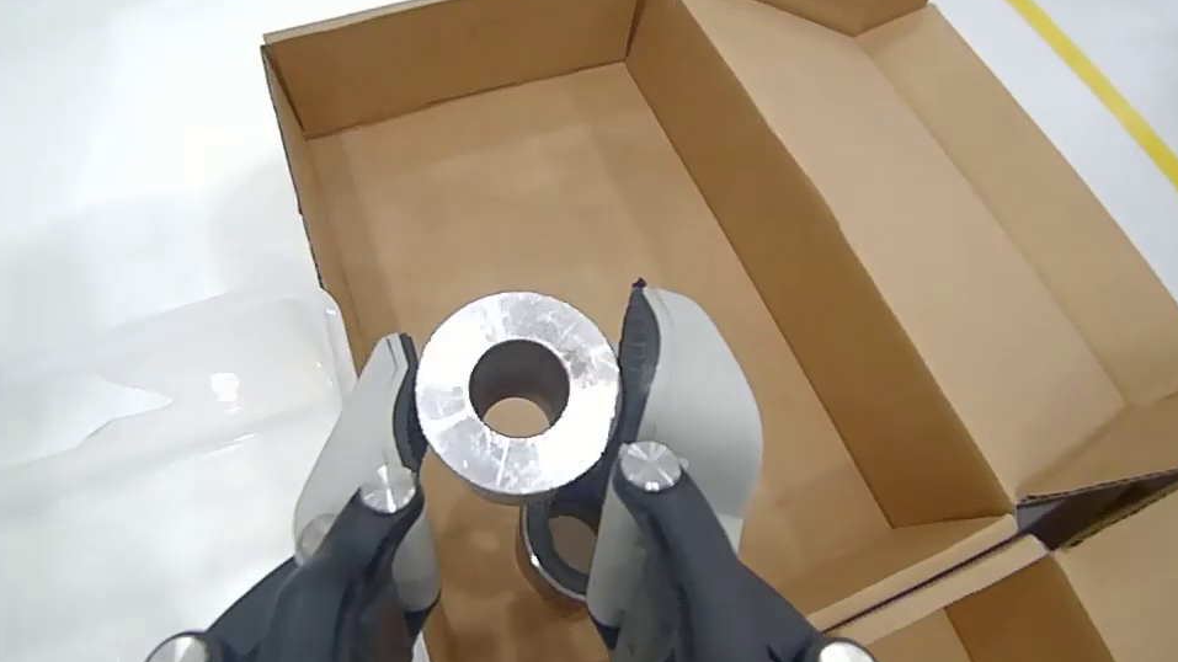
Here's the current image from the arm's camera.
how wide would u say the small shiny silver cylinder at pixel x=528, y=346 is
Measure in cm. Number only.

3.9

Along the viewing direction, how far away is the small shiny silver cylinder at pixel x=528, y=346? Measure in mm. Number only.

117

